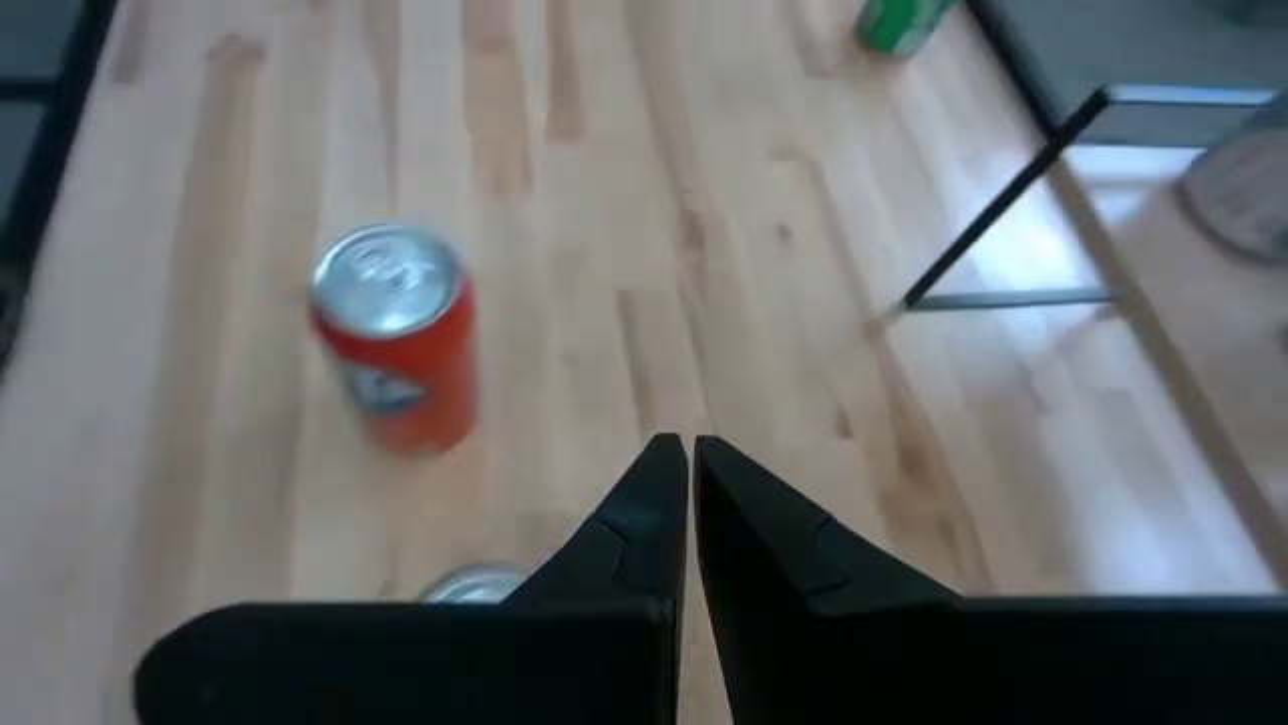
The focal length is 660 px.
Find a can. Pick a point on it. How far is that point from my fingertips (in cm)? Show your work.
Where the fingertips would meet: pixel (704, 467), depth ≈ 10.9 cm
Can: pixel (391, 315), depth ≈ 24.4 cm
Ahead = object depth - fingertip depth = 24.4 - 10.9 = 13.5 cm
Right of the fingertips ≈ -10.4 cm
Down from the fingertips ≈ -3.4 cm
Straight-line distance = sqrt(ahead^2 + right^2 + down^2) = sqrt(13.5^2 + (-10.4)^2 + (-3.4)^2) = 17.4 cm
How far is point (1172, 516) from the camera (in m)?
0.407
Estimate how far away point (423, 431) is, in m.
0.307
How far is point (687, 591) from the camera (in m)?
0.332
